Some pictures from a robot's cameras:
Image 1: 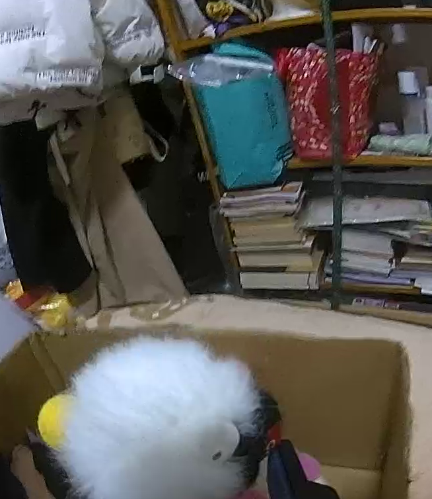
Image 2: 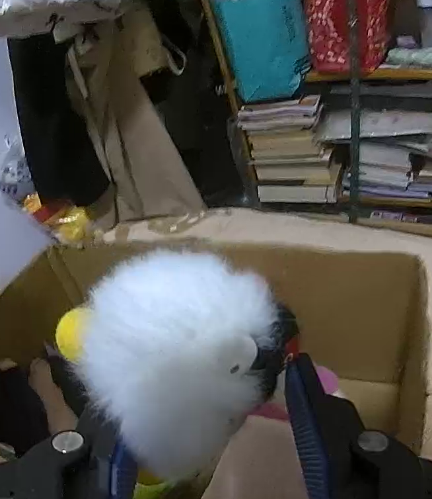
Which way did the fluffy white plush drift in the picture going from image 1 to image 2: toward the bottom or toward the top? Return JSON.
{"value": "toward the top"}

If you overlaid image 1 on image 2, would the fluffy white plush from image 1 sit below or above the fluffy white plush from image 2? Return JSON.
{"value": "below"}

